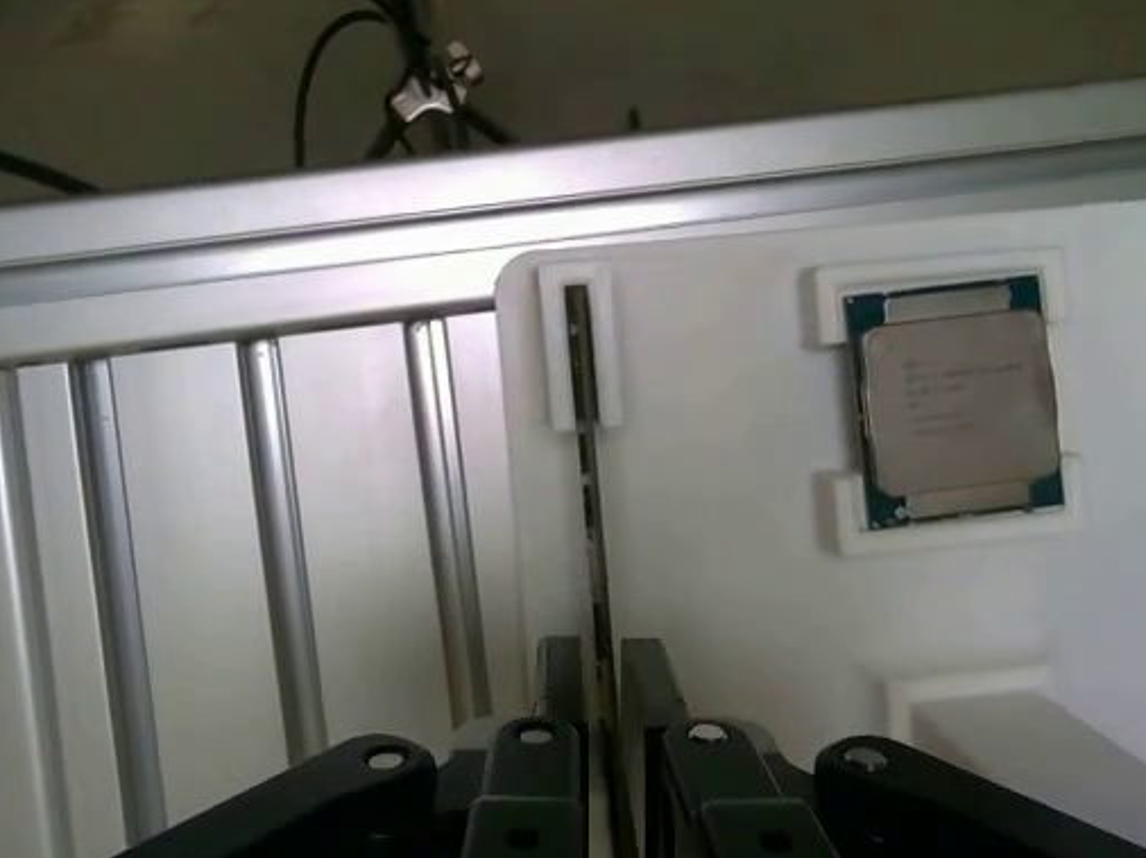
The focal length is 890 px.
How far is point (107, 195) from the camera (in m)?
0.21
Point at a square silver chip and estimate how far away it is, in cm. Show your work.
Pixel: (959, 399)
Opposite edges: (864, 415), (1055, 391)
Size in the image = √((1055 - 864)² + (415 - 391)²) = 193 px
Real size ≈ 4.3 cm
Distance = focal length × real size / size in the image = 890 × 4.3 / 193 = 19.8 cm
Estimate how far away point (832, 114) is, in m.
0.22
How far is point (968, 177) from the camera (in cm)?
22.0
